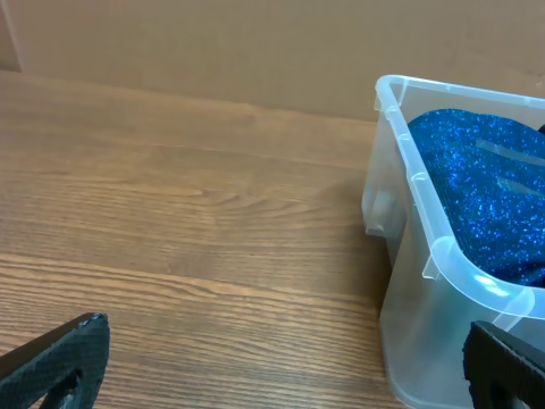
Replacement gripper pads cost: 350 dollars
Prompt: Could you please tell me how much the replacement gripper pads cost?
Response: 350 dollars

Prompt: For this image, is the camera closer to the blue fabric at 511,193 or not, when compared with the spot at pixel 174,131?
Response: yes

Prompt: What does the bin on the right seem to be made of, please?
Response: It seems to be made of translucent plastic.

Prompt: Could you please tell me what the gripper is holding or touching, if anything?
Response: Nothing that can be seen

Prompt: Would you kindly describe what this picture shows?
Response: A wood-grain surface with a clear bin on the right holding something blue and glittery, a plain brown wall behind, and two dark gripper fingers at the lower corners.

